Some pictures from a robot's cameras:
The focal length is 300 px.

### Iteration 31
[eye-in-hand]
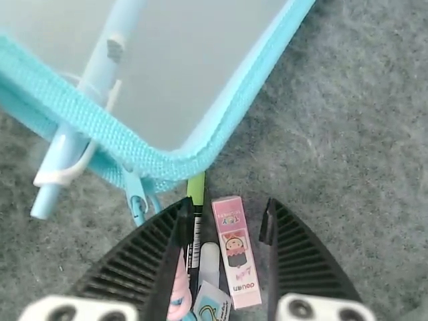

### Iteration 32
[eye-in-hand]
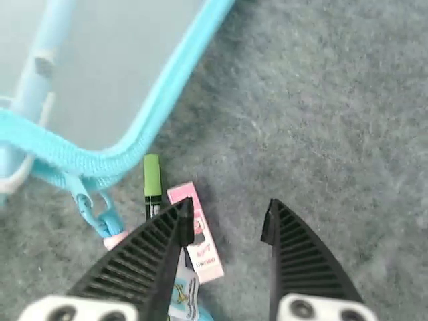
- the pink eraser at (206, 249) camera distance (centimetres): 17.8
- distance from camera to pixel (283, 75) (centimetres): 20.2
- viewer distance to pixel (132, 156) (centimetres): 12.5
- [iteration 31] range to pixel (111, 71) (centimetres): 12.2
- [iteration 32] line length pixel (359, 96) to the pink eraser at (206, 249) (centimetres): 14.2
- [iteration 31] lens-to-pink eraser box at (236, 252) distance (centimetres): 16.3
